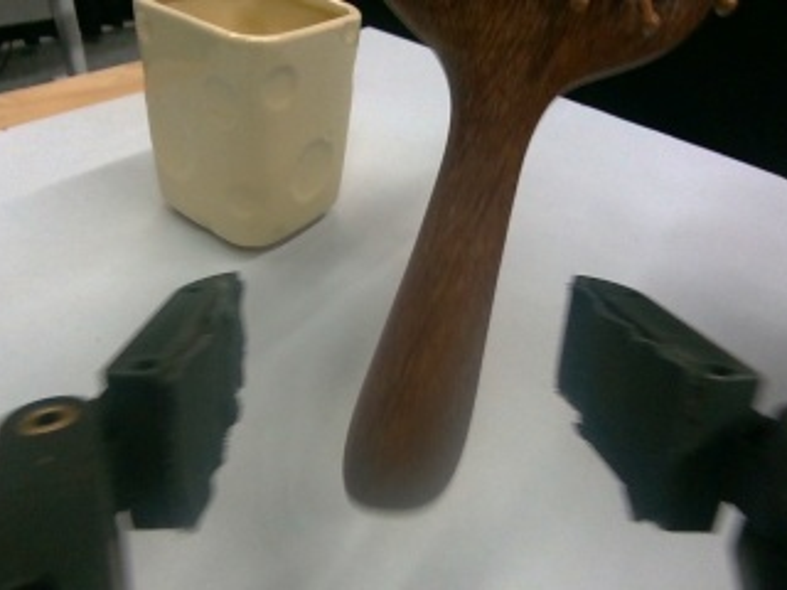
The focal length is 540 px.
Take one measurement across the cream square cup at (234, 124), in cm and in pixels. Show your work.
Real size ≈ 9.8 cm
Edge pixels: (148, 124), (348, 124)
Size in pixels = 348 - 148 = 200 px
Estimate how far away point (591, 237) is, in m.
0.34
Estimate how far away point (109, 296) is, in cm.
24.7
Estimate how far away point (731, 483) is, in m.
0.07
